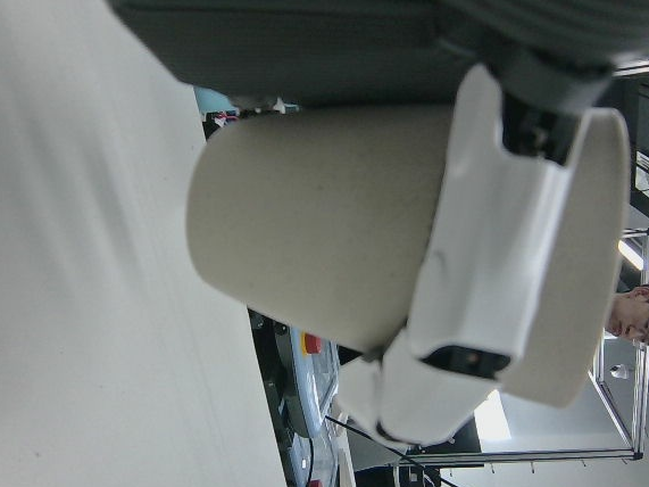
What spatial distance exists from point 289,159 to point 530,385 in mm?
67

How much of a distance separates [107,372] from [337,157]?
0.778 ft

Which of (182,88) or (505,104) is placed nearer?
(505,104)

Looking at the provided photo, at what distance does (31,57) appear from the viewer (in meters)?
0.256

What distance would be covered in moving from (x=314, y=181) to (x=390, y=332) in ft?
0.115

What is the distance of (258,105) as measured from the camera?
130 mm

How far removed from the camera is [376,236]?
0.103m

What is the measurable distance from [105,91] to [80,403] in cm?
17.9

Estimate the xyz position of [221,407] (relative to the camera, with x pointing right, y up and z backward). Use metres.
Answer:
(-0.086, -0.136, -0.435)

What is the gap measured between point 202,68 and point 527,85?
0.053m

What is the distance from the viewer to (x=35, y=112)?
10.06 inches

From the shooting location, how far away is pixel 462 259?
0.080 meters

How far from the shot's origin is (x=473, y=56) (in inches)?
2.97

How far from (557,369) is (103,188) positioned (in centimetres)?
27.4

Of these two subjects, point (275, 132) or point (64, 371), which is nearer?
point (275, 132)

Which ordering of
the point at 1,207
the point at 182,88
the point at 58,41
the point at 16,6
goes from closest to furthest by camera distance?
the point at 1,207 < the point at 16,6 < the point at 58,41 < the point at 182,88

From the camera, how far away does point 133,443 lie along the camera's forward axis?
308mm

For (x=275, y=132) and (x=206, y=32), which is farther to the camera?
(x=275, y=132)

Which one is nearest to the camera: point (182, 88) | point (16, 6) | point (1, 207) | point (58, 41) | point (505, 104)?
point (505, 104)

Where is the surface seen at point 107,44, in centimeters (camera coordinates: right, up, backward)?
(-13.3, 12.2, -32.2)

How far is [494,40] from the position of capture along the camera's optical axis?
2.80 inches

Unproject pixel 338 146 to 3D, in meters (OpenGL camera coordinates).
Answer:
(0.003, 0.020, -0.110)

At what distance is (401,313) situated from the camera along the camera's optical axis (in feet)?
0.341
